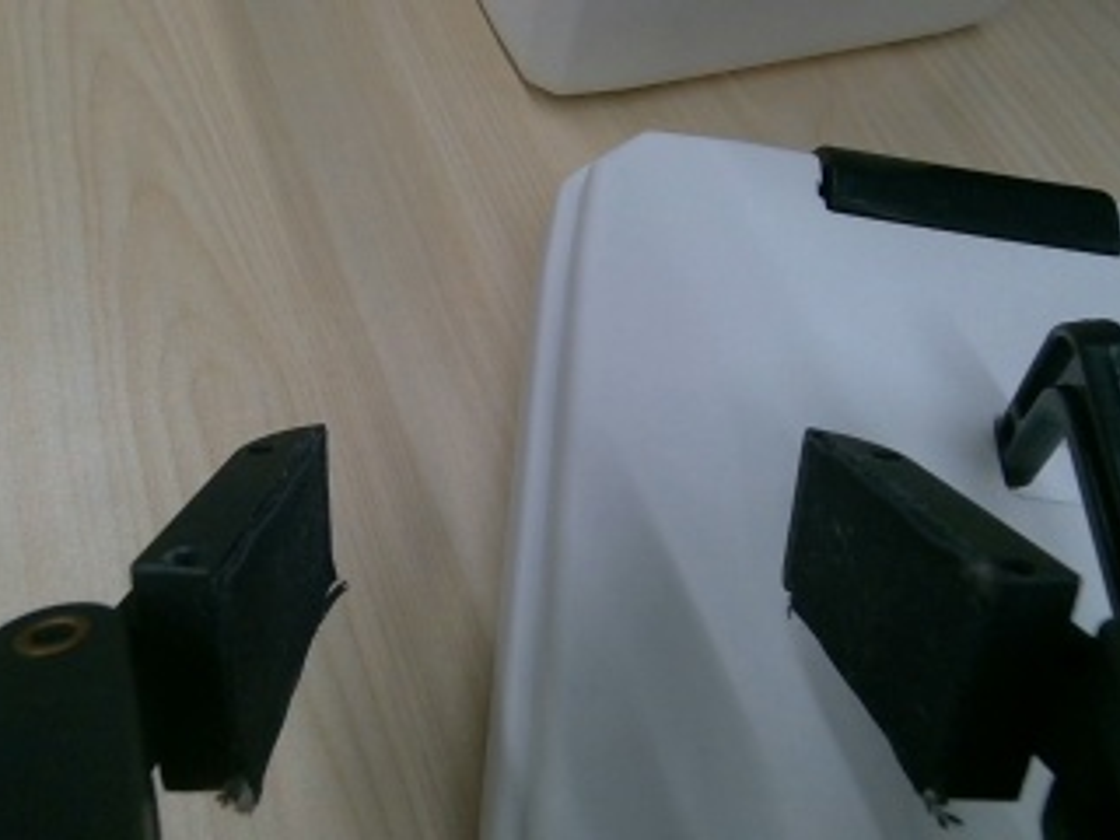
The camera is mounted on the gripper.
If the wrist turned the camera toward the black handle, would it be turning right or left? Right.
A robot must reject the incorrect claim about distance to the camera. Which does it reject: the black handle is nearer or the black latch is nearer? The black latch is nearer.
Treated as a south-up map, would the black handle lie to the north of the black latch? Yes.
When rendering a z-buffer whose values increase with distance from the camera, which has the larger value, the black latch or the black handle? The black latch.
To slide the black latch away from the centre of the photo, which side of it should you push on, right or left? Left.
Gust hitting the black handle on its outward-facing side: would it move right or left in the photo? Left.
